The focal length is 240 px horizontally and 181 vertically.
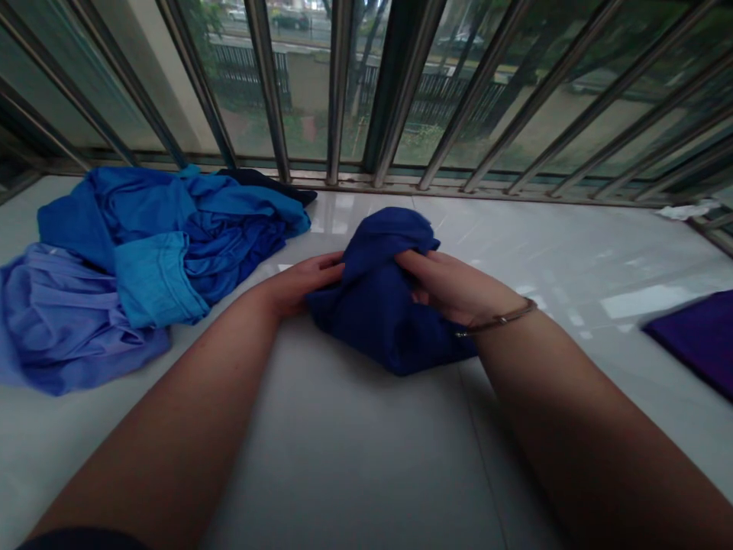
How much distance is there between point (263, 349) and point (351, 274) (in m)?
0.15

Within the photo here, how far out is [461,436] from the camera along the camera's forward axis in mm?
280

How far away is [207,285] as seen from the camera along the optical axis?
28.3 cm

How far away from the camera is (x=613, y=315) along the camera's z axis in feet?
2.84

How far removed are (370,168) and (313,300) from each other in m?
0.44

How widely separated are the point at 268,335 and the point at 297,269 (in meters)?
0.11

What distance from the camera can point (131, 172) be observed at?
29.8 cm

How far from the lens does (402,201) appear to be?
1.762ft

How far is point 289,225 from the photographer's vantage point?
0.37 meters

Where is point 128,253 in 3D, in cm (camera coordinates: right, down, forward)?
(-27.1, -3.2, 23.9)

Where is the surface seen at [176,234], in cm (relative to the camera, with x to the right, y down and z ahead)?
(-25.0, -7.0, 28.2)

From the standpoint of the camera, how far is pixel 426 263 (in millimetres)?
239

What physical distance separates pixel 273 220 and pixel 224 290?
0.520 feet

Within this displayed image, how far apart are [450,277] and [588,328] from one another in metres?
0.93

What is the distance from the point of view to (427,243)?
27.7 cm

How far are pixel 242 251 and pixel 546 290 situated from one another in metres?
1.05

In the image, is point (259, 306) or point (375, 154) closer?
point (259, 306)

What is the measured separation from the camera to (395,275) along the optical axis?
246 mm

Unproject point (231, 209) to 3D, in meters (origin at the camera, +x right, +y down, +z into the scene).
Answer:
(-0.190, -0.122, 0.309)

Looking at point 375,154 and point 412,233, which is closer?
point 412,233
